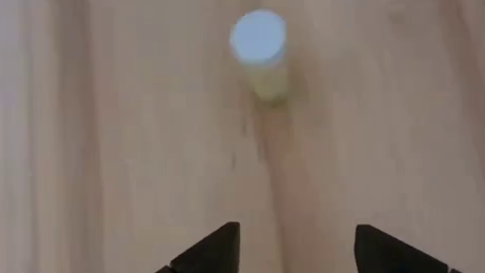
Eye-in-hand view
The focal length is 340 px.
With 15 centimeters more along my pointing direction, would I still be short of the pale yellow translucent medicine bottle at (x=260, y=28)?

No

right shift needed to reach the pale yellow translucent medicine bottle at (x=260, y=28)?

No

